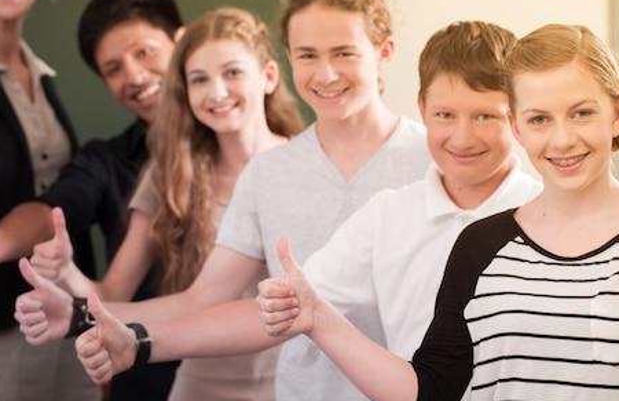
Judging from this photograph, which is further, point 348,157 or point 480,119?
point 348,157

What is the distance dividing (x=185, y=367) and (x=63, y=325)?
54 cm

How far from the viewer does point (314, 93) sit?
222cm

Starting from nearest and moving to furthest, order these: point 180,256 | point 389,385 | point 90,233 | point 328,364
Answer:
point 389,385 < point 328,364 < point 180,256 < point 90,233

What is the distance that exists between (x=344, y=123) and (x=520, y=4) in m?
1.49

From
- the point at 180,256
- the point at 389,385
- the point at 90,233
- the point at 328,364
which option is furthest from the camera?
the point at 90,233

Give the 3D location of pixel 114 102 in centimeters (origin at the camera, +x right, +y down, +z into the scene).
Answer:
(-66, -33, 352)

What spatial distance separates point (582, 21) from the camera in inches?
137

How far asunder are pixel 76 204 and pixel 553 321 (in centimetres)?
180

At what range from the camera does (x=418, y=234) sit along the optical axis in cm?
189

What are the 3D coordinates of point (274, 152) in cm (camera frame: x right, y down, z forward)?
(-8, -11, 234)

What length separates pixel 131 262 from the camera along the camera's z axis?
9.45 ft

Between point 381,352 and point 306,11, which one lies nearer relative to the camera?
point 381,352

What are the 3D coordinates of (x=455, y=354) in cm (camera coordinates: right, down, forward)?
(23, 24, 160)

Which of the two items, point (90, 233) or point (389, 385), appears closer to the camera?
point (389, 385)

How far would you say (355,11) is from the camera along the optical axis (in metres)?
2.22

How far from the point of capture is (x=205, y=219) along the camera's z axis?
278 centimetres

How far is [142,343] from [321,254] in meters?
0.42

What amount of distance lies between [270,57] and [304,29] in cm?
63

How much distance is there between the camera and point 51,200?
2.95 meters

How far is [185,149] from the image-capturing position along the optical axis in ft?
9.08

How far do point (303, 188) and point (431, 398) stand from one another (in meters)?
0.77

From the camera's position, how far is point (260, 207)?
7.54 feet
